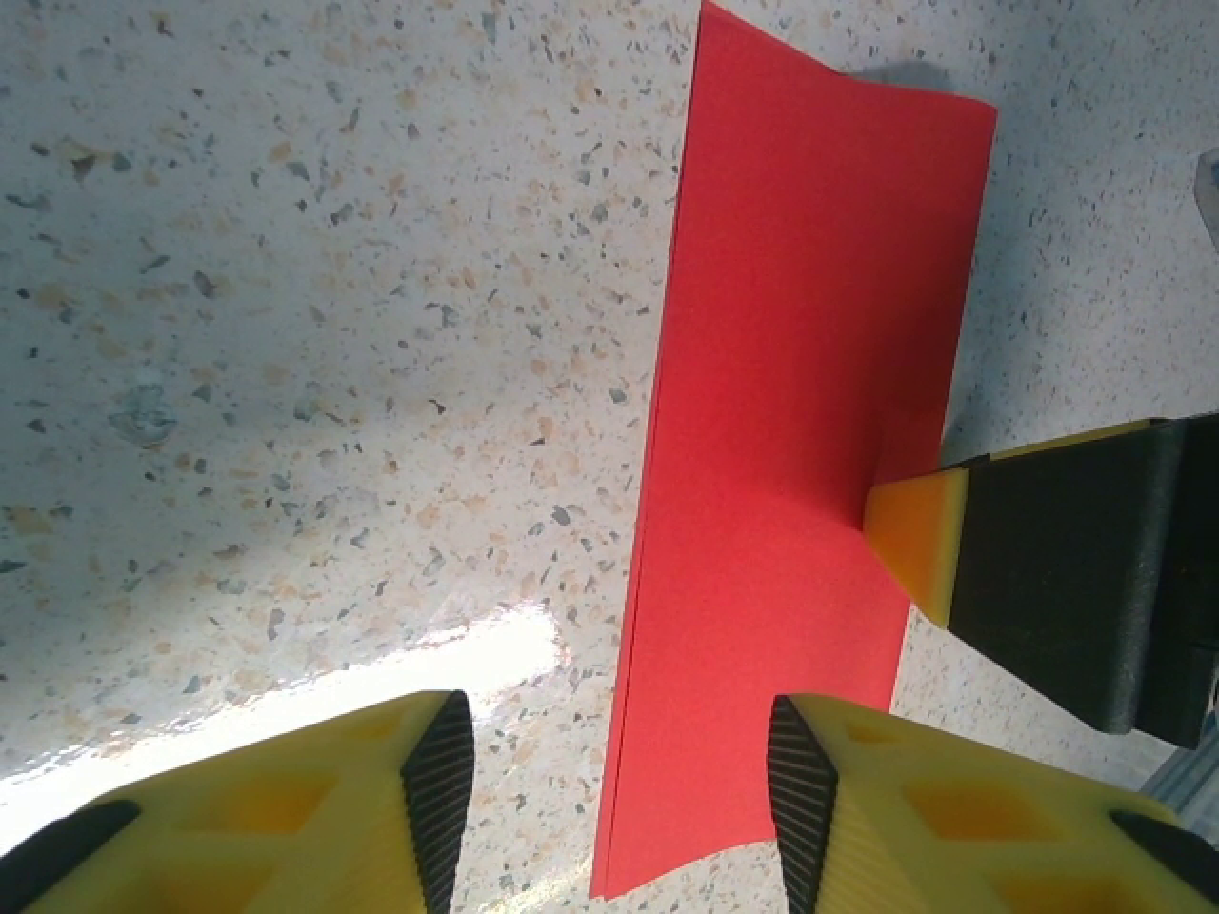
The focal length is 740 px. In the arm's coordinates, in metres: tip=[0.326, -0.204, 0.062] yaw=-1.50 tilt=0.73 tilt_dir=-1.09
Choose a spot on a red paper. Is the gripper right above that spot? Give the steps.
Red paper: pixel (831, 191)
Spot straight below the gripper: (438, 601)
Offset right in the image ~ 0.104 m
Offset up in the image ~ 0.079 m
Image right, in the arm's axes = (cos(yaw), sin(yaw)) = (cos(-1.50), sin(-1.50)) = (0.071, -0.997)
Image up, in the arm's axes = (-sin(yaw), cos(yaw)) = (0.997, 0.071)
Move = offset right * image right + offset up * image up = 0.104 * (0.071, -0.997) + 0.079 * (0.997, 0.071) = (0.086, -0.098) m
Goal = tip + move = (0.326, -0.204) + (0.086, -0.098) = (0.412, -0.302) m
Distance to move = sqrt(0.086**2 + (-0.098)**2) = 0.130 m
Lined up (within 0.02 m)? 0.130 >= 0.02, so no
